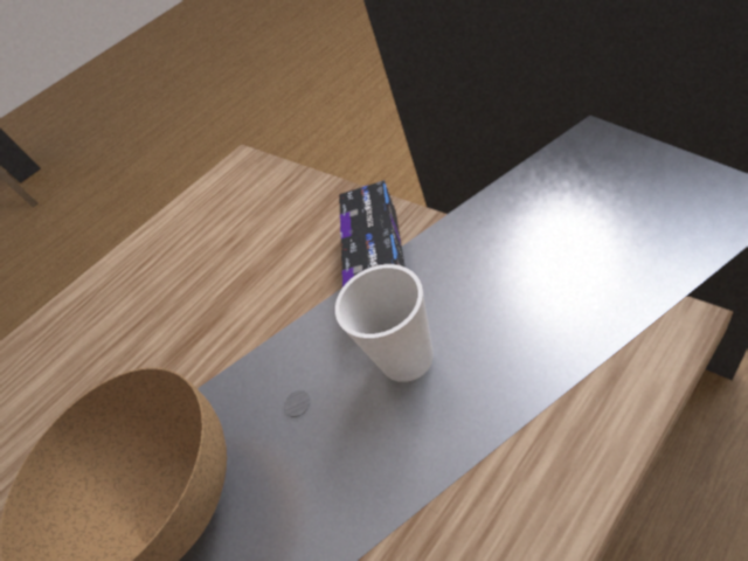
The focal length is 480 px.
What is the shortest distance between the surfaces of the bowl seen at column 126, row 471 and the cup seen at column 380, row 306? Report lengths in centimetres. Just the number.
12

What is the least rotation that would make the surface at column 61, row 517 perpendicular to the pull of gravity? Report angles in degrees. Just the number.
66

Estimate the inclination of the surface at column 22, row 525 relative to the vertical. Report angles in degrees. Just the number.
5

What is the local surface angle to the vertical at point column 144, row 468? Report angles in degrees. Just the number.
54

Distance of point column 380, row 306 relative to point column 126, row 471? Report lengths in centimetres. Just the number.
26

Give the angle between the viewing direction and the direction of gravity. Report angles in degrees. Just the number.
44

